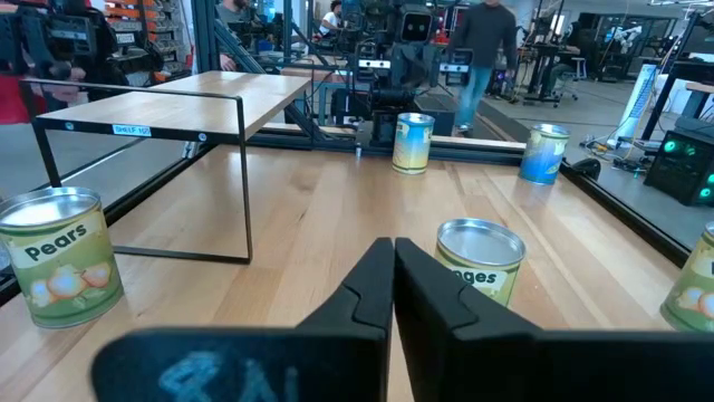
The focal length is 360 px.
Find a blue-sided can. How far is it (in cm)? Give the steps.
Pixel: (547, 144)
Edges: (526, 148), (561, 159)
Apparent size = √((561 − 526)² + (159 − 148)²) = 37 px
Physical size ≈ 6.3 cm
Depth = focal length × physical size / apparent size = 360 × 6.3 / 37 = 61.3 cm
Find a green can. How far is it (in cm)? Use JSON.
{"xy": [687, 306], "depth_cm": 33.8}
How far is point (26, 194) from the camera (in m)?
0.301
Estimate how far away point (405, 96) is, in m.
0.716
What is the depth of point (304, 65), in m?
2.075
